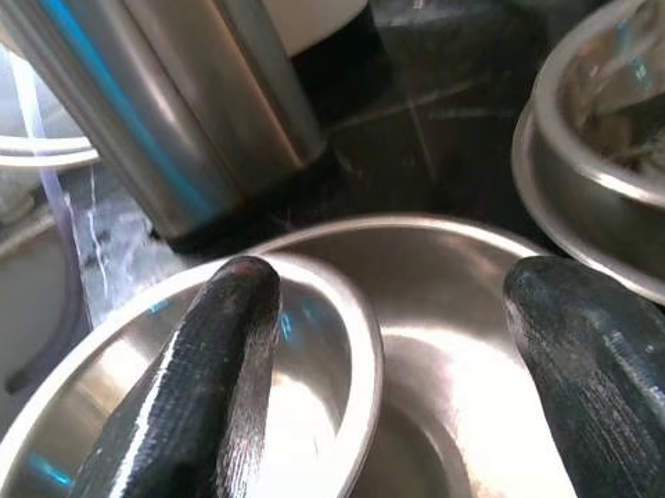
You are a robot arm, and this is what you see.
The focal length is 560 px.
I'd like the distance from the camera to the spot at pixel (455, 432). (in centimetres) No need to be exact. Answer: 15 cm.
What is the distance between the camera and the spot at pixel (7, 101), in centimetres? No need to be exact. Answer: 43 cm.
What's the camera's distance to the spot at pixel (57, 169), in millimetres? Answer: 428 mm.
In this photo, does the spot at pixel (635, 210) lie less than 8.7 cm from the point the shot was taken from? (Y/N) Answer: N.
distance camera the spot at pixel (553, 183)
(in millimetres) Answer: 176 mm.
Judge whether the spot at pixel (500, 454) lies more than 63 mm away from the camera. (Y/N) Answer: Y.
